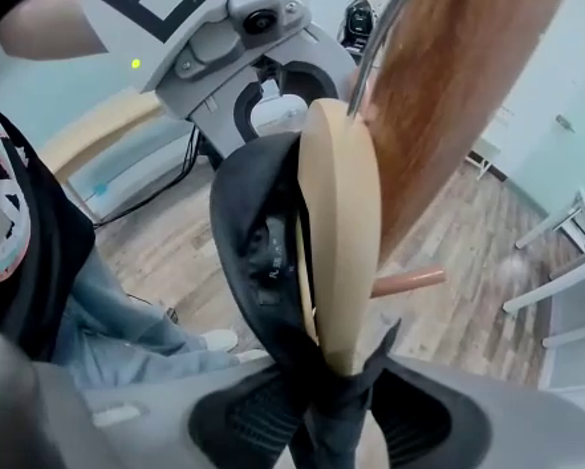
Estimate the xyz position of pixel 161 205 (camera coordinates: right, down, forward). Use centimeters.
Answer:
(-101.0, -23.5, 147.2)

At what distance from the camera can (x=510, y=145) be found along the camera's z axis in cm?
136.7

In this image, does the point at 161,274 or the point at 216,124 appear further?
the point at 161,274

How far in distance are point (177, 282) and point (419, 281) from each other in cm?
127.3

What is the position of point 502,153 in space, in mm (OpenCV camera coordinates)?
(2350, -1053, 1490)

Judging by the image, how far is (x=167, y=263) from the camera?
119.2cm

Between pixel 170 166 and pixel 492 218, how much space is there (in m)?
3.031

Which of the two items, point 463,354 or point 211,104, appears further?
point 463,354

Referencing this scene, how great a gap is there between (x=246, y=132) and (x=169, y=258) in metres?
1.322

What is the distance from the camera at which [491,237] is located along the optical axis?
120.5 centimetres

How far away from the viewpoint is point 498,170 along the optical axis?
64.47 inches

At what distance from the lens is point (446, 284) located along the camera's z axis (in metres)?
1.014

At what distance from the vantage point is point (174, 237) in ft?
4.262

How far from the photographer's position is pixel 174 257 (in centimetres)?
121.4

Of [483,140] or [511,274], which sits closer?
[511,274]

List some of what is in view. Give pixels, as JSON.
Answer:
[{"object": "garment", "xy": [261, 242]}]

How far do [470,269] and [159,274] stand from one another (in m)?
2.075

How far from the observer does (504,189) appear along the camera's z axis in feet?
5.207
